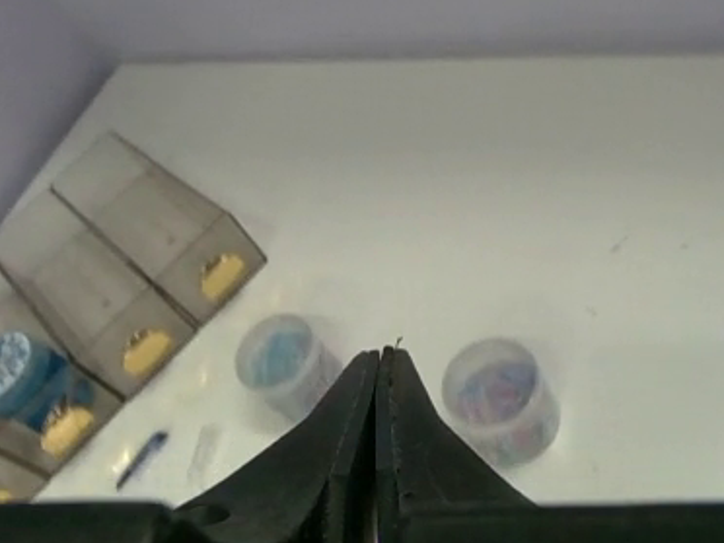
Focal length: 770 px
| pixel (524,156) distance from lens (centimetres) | 60.1 |
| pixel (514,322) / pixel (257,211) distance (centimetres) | 27.4 |
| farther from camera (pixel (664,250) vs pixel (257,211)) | pixel (257,211) |
